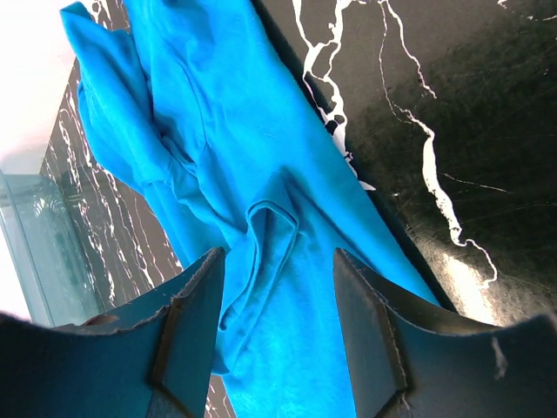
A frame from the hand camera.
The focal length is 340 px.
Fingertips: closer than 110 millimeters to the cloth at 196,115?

Nope.

